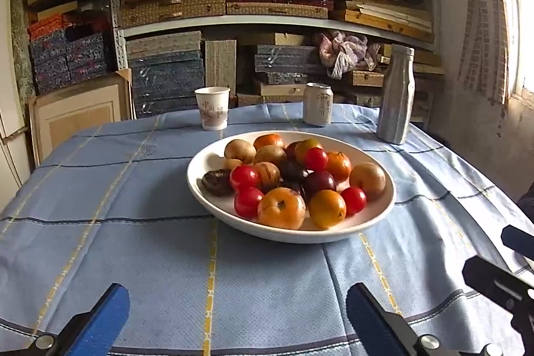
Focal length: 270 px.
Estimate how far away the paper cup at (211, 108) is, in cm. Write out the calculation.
Real size ≈ 6.1 cm
Edges: (198, 108), (228, 108)
Size in the image = 228 - 198 = 30 px
Depth = focal length * real size / size in the image = 270 * 6.1 / 30 = 54.9 cm
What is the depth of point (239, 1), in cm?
102.6
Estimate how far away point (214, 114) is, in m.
0.52
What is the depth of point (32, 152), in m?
1.22
